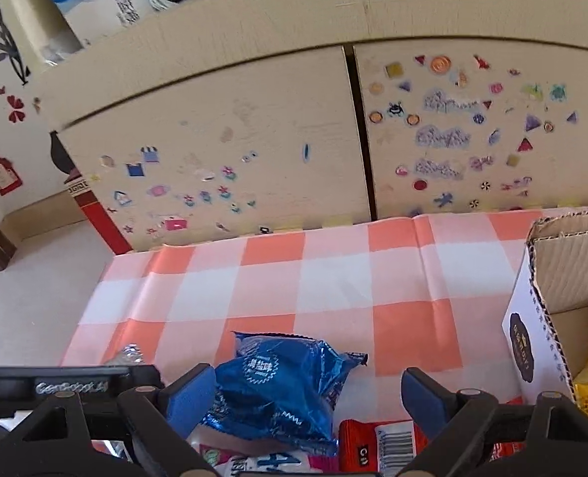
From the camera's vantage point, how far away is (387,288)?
25.7 cm

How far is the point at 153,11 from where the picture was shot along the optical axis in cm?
22.8

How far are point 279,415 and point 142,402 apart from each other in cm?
9.1

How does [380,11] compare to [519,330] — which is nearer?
[519,330]

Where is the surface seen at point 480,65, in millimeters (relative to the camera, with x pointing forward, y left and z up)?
(218, -128, 126)

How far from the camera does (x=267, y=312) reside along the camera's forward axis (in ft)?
0.876

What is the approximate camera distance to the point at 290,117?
0.266 meters

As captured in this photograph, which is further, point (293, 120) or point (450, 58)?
point (293, 120)

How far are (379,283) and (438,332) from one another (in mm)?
60

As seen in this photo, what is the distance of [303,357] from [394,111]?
0.604 ft

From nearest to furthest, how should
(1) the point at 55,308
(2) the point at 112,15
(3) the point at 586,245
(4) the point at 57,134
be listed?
(3) the point at 586,245
(2) the point at 112,15
(4) the point at 57,134
(1) the point at 55,308

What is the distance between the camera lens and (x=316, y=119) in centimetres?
26.6

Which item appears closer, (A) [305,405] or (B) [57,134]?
(A) [305,405]

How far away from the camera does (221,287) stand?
0.983 ft

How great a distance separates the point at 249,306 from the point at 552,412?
231 mm

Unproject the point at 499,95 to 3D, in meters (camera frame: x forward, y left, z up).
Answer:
(0.230, -0.149, 0.111)

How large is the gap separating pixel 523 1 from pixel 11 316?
1217mm

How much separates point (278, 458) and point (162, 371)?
0.123 m

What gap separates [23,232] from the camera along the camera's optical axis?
1090 millimetres

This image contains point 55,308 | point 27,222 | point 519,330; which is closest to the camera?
point 519,330

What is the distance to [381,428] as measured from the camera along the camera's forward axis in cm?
16.3

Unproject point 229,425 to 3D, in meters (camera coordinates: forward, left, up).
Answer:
(0.166, 0.033, -0.092)

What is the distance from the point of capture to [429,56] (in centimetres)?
22.0
